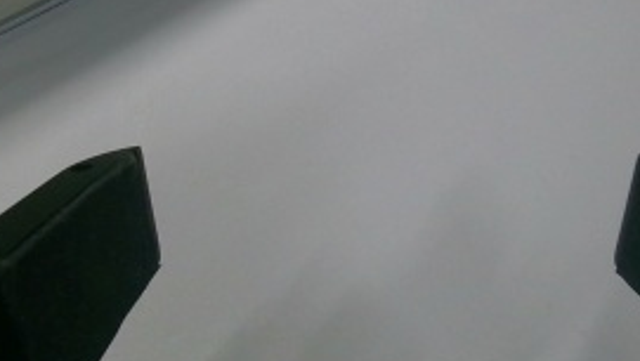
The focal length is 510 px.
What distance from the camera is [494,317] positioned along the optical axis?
136 millimetres

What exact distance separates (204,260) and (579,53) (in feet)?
0.517

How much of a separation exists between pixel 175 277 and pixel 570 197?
0.398 ft

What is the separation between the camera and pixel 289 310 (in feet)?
0.456

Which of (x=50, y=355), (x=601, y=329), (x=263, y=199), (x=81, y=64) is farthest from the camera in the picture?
(x=81, y=64)

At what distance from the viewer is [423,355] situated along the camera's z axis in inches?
5.17

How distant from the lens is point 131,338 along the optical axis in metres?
0.136

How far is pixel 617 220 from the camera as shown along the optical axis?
5.96 inches

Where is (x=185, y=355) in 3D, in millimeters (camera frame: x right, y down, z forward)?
(-34, 45, 133)

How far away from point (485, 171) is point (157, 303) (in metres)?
0.106

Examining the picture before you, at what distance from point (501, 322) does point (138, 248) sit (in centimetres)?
9.6

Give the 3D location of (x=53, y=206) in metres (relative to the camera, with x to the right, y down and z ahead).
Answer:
(-0.038, 0.004, 0.076)

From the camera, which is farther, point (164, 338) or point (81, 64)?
point (81, 64)

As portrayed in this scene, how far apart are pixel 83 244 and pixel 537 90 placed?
0.523ft

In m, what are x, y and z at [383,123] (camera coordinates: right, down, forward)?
(0.022, -0.019, 0.174)

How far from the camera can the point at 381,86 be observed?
7.22 inches

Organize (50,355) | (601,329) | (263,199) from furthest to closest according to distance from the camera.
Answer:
(263,199) > (601,329) > (50,355)

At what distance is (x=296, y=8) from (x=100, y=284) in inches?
6.06

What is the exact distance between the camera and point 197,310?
14.0 centimetres

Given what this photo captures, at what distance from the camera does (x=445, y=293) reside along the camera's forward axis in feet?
0.461

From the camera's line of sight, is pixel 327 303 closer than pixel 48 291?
No

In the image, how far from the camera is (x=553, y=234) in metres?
0.149
